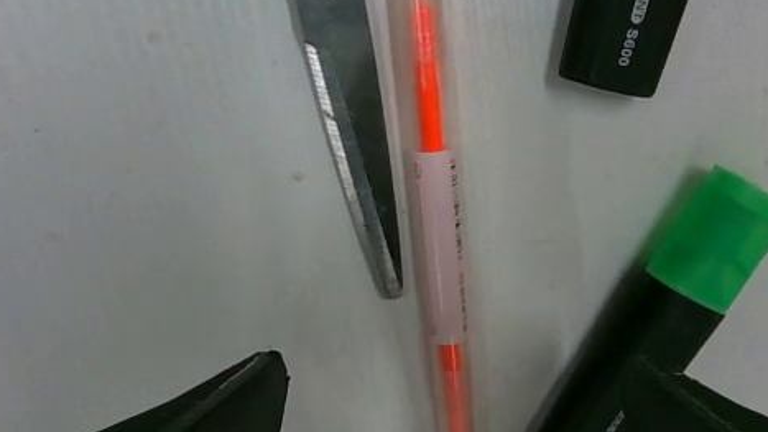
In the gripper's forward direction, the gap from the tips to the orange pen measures 3.0 cm.
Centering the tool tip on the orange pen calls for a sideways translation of 0.4 cm left.
